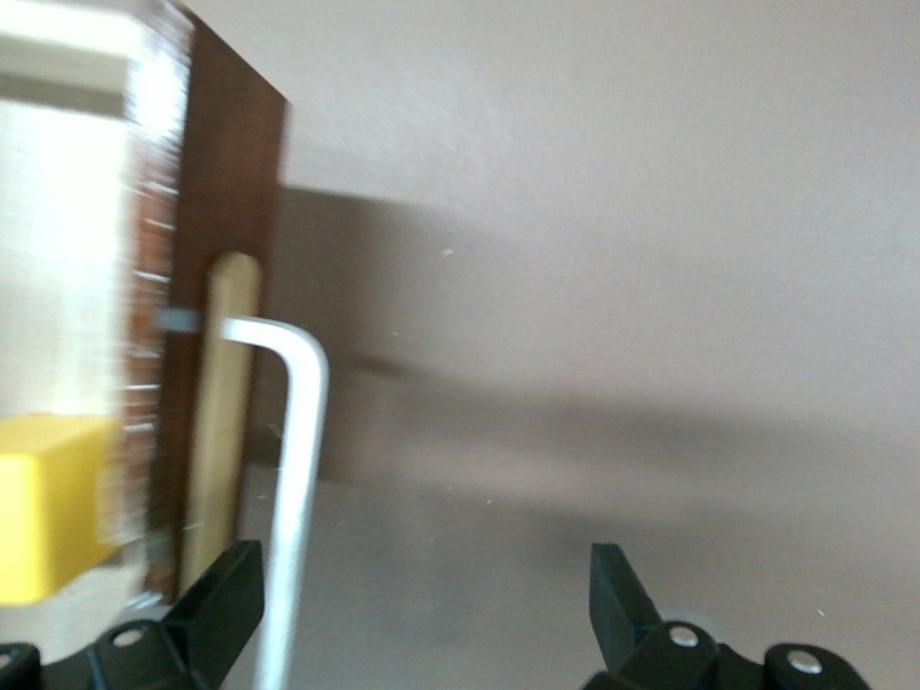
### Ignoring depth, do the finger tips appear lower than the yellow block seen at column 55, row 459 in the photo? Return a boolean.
True

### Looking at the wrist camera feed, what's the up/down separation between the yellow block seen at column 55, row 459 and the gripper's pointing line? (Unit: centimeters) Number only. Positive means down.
-2.5

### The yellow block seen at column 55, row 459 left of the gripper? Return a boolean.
True

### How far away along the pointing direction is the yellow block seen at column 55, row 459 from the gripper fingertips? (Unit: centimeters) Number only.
2.0

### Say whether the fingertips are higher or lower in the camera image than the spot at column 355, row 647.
Higher

